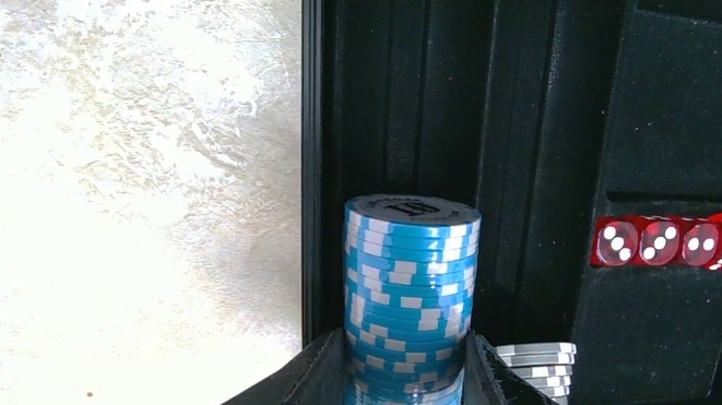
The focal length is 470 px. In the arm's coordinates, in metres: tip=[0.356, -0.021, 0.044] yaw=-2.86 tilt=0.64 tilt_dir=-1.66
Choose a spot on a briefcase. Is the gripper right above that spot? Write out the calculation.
Briefcase: at (702, 108)
Where the gripper would land: (403, 343)
Gap right in the image ≈ 0.127 m
Gap up in the image ≈ 0.076 m
Image right, in the arm's axes = (cos(yaw), sin(yaw)) = (cos(-2.86), sin(-2.86)) = (-0.961, -0.278)
Image up, in the arm's axes = (-sin(yaw), cos(yaw)) = (0.278, -0.961)
Move = gap right * image right + gap up * image up = 0.127 * (-0.961, -0.278) + 0.076 * (0.278, -0.961) = (-0.101, -0.108) m
Goal = tip + move = (0.356, -0.021) + (-0.101, -0.108) = (0.255, -0.129) m
Length of the move = sqrt((-0.101)^2 + (-0.108)^2) = 0.148 m
Lined up (within 0.02 m)? 0.148 >= 0.02, so no
